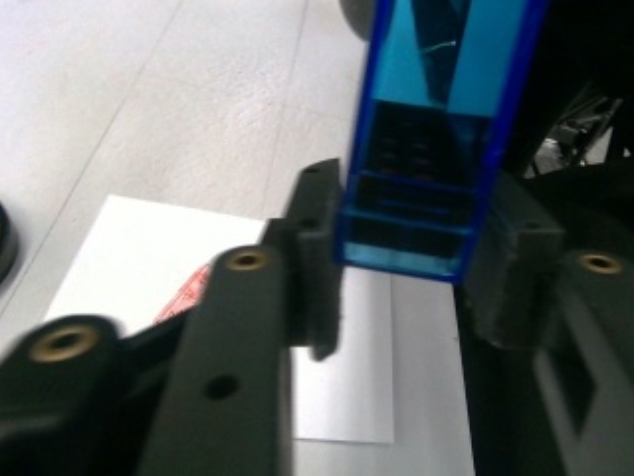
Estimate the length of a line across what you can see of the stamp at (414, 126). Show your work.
True span ≈ 3.2 cm
Edges: (360, 116), (504, 143)
Span in pixels = √((504 - 360)² + (143 - 116)²) = 147 px
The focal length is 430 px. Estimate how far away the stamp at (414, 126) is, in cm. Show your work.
Distance = focal length · true span / span in pixels = 430 · 3.2 / 147 = 9.4 cm
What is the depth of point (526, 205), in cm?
9.6
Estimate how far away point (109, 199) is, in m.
0.213
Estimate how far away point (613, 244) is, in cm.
30.3
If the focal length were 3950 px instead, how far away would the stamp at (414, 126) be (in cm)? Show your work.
Distance = focal length · true span / span in pixels = 3950 · 3.2 / 147 = 86.0 cm
